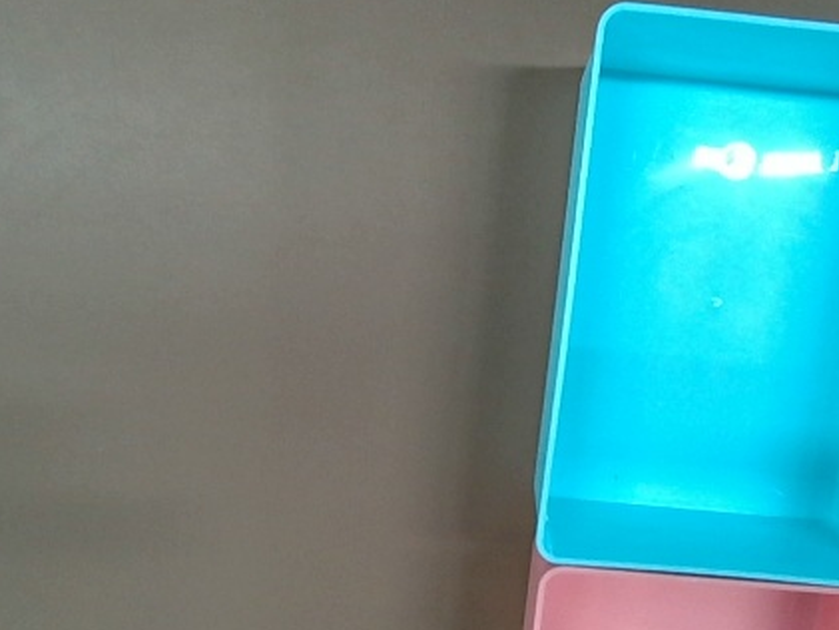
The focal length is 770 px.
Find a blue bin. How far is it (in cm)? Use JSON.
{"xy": [788, 192], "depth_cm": 52.8}
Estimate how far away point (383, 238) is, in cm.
53.2
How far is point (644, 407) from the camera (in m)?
0.555
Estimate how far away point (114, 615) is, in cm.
58.3
